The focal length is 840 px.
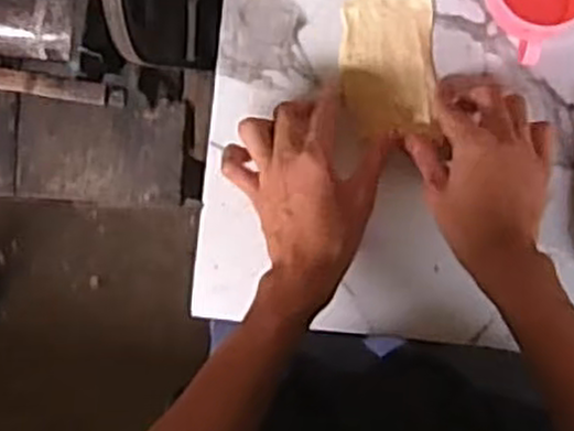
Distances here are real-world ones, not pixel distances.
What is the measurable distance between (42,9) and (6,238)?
0.920 meters

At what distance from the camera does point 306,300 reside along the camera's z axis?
576mm

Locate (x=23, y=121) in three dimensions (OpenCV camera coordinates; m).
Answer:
(-0.279, -0.099, 0.905)

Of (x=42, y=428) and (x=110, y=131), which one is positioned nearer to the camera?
(x=110, y=131)

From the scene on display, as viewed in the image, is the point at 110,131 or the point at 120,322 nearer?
the point at 110,131

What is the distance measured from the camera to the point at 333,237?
591 millimetres

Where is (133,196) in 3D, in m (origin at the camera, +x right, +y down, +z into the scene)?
(-0.162, -0.020, 0.898)

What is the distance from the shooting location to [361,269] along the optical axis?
65.3 cm

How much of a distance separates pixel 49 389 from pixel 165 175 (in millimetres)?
808

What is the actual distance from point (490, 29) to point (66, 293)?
107.8cm

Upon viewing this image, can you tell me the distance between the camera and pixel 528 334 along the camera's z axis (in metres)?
0.521

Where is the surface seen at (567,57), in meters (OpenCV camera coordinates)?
(0.220, -0.123, 0.646)

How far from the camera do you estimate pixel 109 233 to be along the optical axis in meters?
1.501

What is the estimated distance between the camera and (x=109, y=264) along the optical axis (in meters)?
1.513

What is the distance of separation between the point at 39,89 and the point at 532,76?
0.386 m

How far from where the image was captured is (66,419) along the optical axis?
1.560m

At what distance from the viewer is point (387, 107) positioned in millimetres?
646

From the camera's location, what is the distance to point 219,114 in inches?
26.15

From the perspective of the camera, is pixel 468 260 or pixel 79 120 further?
pixel 79 120

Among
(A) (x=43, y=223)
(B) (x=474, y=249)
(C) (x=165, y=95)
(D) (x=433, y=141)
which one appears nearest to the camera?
(B) (x=474, y=249)

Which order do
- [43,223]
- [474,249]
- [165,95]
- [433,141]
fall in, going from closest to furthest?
[474,249], [433,141], [165,95], [43,223]

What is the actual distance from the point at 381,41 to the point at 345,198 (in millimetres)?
138

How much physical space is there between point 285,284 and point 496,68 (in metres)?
0.244
